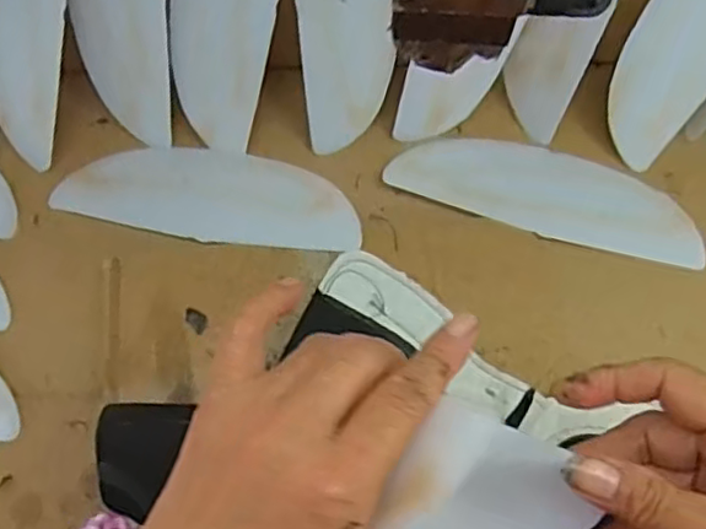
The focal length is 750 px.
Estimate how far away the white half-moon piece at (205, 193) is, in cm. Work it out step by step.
Opposite edges: (52, 191), (360, 224)
Physical size ≈ 21.5 cm
Apparent size = √((360 − 52)² + (224 − 191)²) = 310 px
Distance = focal length × physical size / apparent size = 750 × 21.5 / 310 = 52.0 cm
